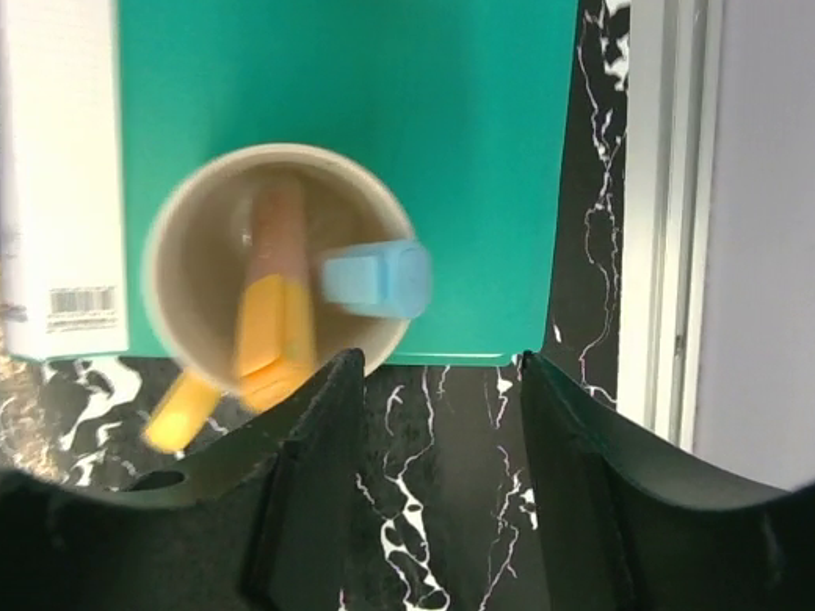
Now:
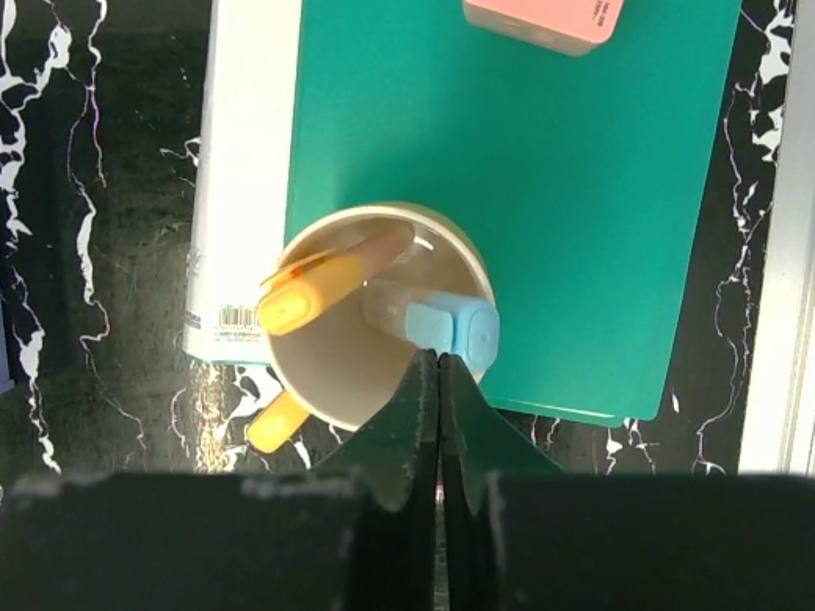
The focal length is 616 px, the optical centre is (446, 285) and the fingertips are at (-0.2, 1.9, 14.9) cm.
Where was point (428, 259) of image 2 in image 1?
[324, 209]
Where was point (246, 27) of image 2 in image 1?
out of view
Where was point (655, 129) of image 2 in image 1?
[517, 59]
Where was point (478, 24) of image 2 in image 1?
out of view
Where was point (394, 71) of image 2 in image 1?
[232, 0]
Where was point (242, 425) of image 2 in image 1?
[94, 428]
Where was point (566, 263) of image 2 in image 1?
[442, 206]
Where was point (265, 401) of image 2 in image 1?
[124, 396]
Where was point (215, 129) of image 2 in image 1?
[14, 75]
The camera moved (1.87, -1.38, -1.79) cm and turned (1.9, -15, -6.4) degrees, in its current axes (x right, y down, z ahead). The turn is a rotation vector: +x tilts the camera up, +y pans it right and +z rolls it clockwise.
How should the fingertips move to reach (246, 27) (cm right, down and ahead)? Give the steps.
Same point in image 1: out of view, so can't triangulate
Depth by eye ≈ 28.3 cm
Right of the camera ≈ -9.3 cm
Down from the camera ≈ -12.0 cm
Offset = (right, down, depth) − fingertips = (-9.3, -12.0, 28.3) − (-0.2, 1.9, 14.9) = (-9.1, -13.9, 13.4) cm
Would closing now pinch that exact spot? no
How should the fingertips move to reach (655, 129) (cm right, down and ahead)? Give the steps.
Same point in image 1: (517, 59)
Lens distortion: small
Without the rotation = (517, 59) rotated by (-1.9, 15, 6.4) degrees = (713, 86)
Parallax in x = 713 − 655 = 58 px
Pixels from centre = 713 − 446 = 267 px
Depth = (focal length × move right − pixels from centre × move ahead) / parallax = (616 × 1.87 − 267 × (-1.79)) / 58 = (1151.92 − (-477.93)) / 58 = 1629.85 / 58 = 28.1 cm
Right of the camera = (x − centre x) × depth / focal length = (655 − 446) × 28.1 / 616 = 9.5 cm
Down from the camera = (y − centre y) × depth / focal length = (129 − 285) × 28.1 / 616 = -7.1 cm
Offset = (right, down, depth) − fingertips = (9.5, -7.1, 28.1) − (-0.2, 1.9, 14.9) = (9.7, -9.0, 13.2) cm
Would closing now pinch that exact spot? no
